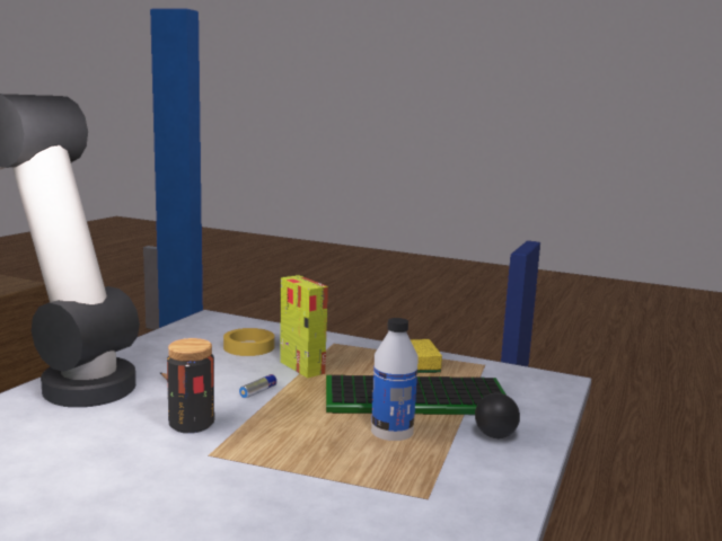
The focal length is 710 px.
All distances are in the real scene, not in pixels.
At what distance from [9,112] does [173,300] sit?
1.79 meters

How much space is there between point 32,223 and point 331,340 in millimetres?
608

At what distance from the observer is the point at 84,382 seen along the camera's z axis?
111.2 centimetres

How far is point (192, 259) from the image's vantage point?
2717mm

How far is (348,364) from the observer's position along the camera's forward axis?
1321 millimetres

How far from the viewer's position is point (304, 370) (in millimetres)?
1254

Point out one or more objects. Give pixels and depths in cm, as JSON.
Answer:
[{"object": "box", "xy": [304, 326], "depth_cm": 123.8}, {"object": "battery", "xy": [257, 386], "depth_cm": 117.0}, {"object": "ball", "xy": [498, 415], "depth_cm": 101.8}]

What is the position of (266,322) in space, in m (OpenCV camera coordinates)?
(-0.206, 0.115, 1.552)

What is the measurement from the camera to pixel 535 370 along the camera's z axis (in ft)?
4.37

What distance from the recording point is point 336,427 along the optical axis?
1.06 meters

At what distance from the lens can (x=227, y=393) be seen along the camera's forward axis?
1175 mm

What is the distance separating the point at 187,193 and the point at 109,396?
163.1cm

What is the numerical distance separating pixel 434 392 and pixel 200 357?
394mm

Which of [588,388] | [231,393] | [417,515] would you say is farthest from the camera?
[588,388]

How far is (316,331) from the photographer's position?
123.9 centimetres

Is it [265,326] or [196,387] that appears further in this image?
[265,326]

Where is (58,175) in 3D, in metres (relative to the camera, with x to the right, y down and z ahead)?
(-0.463, -0.146, 1.093)

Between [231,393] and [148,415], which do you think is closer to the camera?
[148,415]
